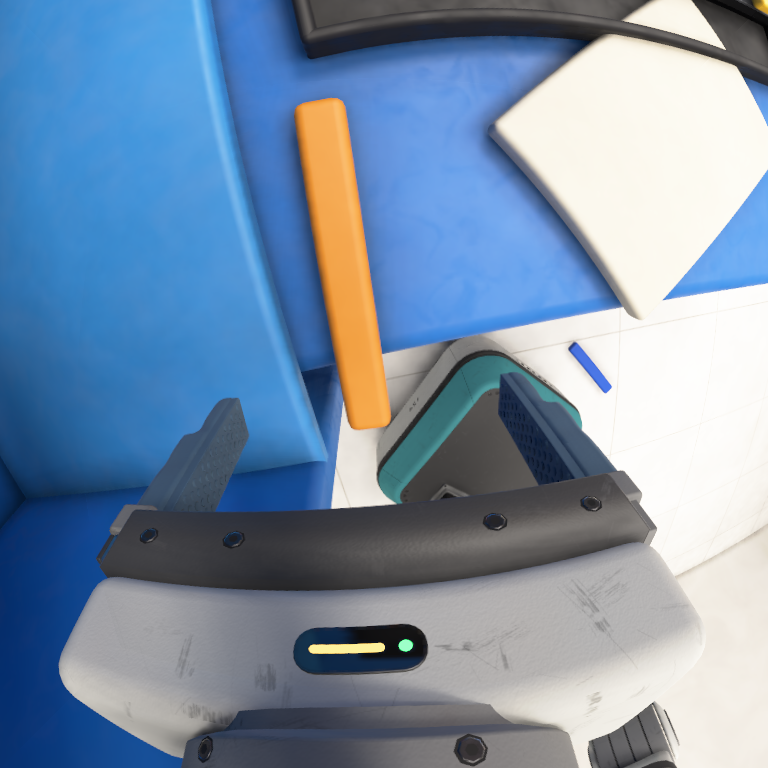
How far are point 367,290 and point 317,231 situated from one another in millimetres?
53

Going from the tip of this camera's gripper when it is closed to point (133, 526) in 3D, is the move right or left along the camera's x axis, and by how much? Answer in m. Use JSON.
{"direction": "left", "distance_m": 0.050}

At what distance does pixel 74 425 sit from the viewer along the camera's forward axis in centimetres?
28.8

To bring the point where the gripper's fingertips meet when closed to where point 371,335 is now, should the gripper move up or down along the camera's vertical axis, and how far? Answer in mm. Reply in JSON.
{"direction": "up", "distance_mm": 44}

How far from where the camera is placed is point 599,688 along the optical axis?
36 mm

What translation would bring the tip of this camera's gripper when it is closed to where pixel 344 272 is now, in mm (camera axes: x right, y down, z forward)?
(-21, -85, 91)

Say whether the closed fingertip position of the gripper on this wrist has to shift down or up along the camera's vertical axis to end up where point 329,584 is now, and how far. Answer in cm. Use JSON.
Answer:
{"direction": "down", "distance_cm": 2.4}

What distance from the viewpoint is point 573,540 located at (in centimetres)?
6.1

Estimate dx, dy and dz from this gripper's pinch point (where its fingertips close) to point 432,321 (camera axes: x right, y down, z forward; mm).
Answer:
(43, -57, 131)

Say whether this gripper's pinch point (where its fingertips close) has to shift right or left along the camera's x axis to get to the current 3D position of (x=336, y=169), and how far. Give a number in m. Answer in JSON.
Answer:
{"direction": "left", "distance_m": 0.025}

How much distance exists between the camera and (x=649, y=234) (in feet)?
0.79

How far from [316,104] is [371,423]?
0.777 feet

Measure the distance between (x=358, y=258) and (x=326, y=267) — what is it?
2.2cm

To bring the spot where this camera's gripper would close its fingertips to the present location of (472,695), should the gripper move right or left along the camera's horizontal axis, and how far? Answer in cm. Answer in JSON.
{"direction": "right", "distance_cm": 1.7}

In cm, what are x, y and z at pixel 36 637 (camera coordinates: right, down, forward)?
(-24.6, 18.0, 15.4)

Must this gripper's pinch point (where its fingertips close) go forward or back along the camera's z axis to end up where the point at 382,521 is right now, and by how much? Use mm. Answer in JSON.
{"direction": "back", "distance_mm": 92}

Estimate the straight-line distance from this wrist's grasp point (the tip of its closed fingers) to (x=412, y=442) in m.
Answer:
0.82

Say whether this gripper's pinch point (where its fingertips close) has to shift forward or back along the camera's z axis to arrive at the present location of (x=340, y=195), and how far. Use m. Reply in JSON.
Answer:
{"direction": "forward", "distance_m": 0.069}

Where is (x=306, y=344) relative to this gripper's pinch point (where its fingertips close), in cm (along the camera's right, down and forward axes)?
(-5.5, -4.0, 13.5)

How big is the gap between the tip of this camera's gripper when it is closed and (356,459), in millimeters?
1116
